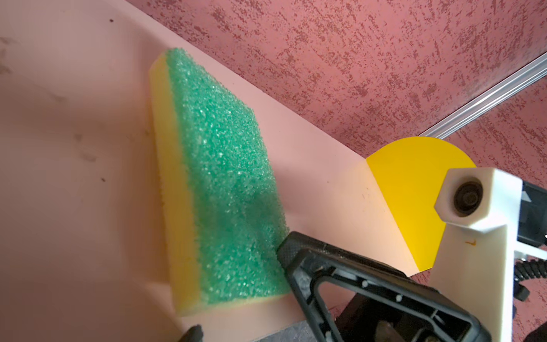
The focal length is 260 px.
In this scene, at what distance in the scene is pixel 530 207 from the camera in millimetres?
126

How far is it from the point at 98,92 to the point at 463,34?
1.805 feet

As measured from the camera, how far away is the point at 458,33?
1.444 feet

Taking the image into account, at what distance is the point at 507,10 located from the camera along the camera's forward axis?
43.1 centimetres

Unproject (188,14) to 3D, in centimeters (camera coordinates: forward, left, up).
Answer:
(31.2, 9.4, 16.4)

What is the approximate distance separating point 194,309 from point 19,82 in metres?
0.102

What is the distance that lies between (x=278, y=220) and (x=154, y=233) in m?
0.066

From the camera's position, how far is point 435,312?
10.3cm

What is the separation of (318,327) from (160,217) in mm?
82

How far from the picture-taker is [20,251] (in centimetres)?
7.9

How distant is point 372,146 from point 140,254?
677 millimetres

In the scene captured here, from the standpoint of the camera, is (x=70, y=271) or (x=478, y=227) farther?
(x=478, y=227)

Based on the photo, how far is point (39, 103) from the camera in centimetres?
10.6

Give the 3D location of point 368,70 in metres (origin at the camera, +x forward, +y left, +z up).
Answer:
(0.451, -0.165, 0.161)

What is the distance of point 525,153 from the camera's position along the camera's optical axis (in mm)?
585

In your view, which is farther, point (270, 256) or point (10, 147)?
point (270, 256)

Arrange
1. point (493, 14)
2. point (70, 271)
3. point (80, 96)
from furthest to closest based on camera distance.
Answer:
point (493, 14), point (80, 96), point (70, 271)

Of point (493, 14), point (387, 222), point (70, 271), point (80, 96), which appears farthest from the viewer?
point (493, 14)

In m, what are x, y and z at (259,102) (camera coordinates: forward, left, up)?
(0.257, 0.012, 0.061)

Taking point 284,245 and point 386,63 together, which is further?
point 386,63

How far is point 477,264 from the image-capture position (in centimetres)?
13.2

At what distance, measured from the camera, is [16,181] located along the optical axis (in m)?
0.088

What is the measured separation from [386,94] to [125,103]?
50.4 cm
